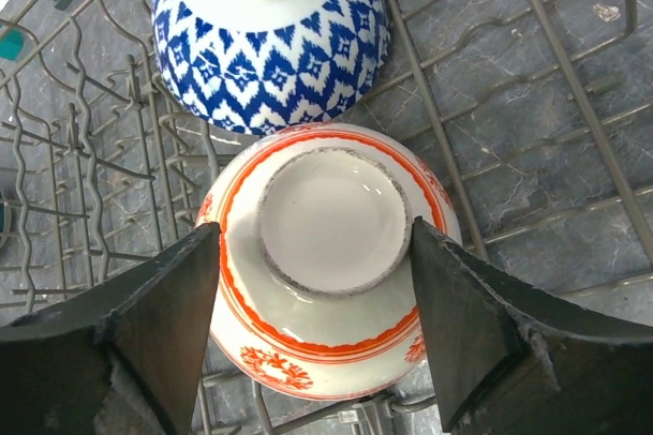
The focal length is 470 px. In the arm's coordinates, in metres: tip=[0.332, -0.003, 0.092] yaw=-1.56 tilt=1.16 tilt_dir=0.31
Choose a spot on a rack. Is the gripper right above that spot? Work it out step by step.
Rack: at (584, 118)
Going straight down, the gripper lands at: (314, 231)
Offset right in the picture ~ 0.074 m
Offset up in the picture ~ 0.043 m
Picture right, in the arm's axes = (cos(yaw), sin(yaw)) = (cos(-1.56), sin(-1.56)) = (0.011, -1.000)
Picture up, in the arm's axes = (-sin(yaw), cos(yaw)) = (1.000, 0.011)
Move = offset right * picture right + offset up * picture up = 0.074 * (0.011, -1.000) + 0.043 * (1.000, 0.011) = (0.044, -0.074) m
New position = tip + move = (0.332, -0.003) + (0.044, -0.074) = (0.376, -0.077) m
Distance to move = sqrt(0.044**2 + (-0.074)**2) = 0.086 m
Lined up (within 0.02 m)? 0.086 >= 0.02, so no
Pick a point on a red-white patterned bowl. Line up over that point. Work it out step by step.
Red-white patterned bowl: at (316, 330)
Going straight down, the gripper lands at: (314, 231)
Offset right in the picture ~ 0.001 m
Offset up in the picture ~ -0.031 m
Picture right, in the arm's axes = (cos(yaw), sin(yaw)) = (cos(-1.56), sin(-1.56)) = (0.011, -1.000)
Picture up, in the arm's axes = (-sin(yaw), cos(yaw)) = (1.000, 0.011)
Move = offset right * picture right + offset up * picture up = 0.001 * (0.011, -1.000) + (-0.031) * (1.000, 0.011) = (-0.031, -0.001) m
New position = tip + move = (0.332, -0.003) + (-0.031, -0.001) = (0.301, -0.004) m
Distance to move = sqrt((-0.031)**2 + (-0.001)**2) = 0.031 m
Lined up before the move (within 0.02 m)? 0.031 >= 0.02, so no
